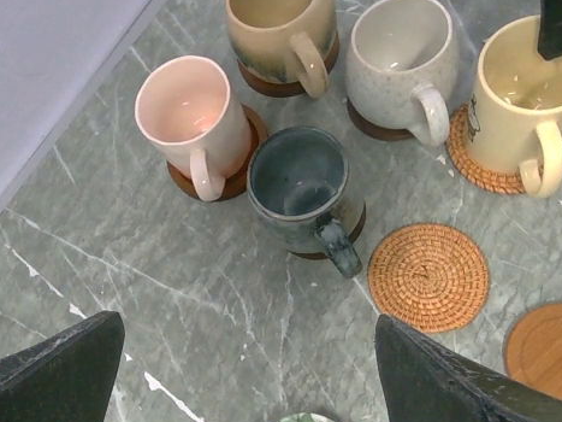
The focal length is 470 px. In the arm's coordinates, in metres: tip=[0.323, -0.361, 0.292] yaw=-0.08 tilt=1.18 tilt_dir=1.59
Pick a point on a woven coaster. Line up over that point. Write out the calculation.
Woven coaster: at (429, 274)
Spot straight below the gripper: (345, 381)
Gap right in the picture ≈ 0.075 m
Gap up in the picture ≈ 0.088 m
Picture right, in the arm's axes = (cos(yaw), sin(yaw)) = (cos(-0.08), sin(-0.08)) = (0.997, -0.080)
Picture up, in the arm's axes = (-sin(yaw), cos(yaw)) = (0.080, 0.997)
Move = gap right × picture right + gap up × picture up = 0.075 × (0.997, -0.080) + 0.088 × (0.080, 0.997) = (0.082, 0.082) m
Goal = tip + move = (0.323, -0.361) + (0.082, 0.082) = (0.405, -0.279) m
Length of the move = √(0.082² + 0.082²) = 0.116 m
Lined up before moving (within 0.02 m)? 0.116 ≥ 0.02, so no
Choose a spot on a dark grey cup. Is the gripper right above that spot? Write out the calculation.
Dark grey cup: at (303, 193)
Spot straight below the gripper: (345, 381)
Gap right in the picture ≈ -0.031 m
Gap up in the picture ≈ 0.171 m
Picture right, in the arm's axes = (cos(yaw), sin(yaw)) = (cos(-0.08), sin(-0.08)) = (0.997, -0.080)
Picture up, in the arm's axes = (-sin(yaw), cos(yaw)) = (0.080, 0.997)
Move = gap right × picture right + gap up × picture up = -0.031 × (0.997, -0.080) + 0.171 × (0.080, 0.997) = (-0.017, 0.173) m
Goal = tip + move = (0.323, -0.361) + (-0.017, 0.173) = (0.306, -0.188) m
Length of the move = √((-0.017)² + 0.173²) = 0.174 m
Lined up (within 0.02 m)? 0.174 ≥ 0.02, so no
